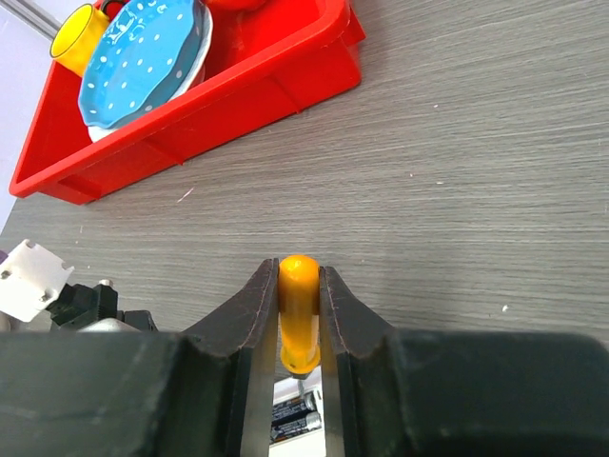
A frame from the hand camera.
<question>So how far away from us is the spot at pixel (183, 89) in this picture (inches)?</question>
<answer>14.8</answer>
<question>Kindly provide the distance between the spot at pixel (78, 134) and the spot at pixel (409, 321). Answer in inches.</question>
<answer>19.6</answer>
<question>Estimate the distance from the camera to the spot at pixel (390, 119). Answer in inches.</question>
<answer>11.5</answer>
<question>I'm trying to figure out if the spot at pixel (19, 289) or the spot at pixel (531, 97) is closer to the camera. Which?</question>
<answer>spot at pixel (19, 289)</answer>
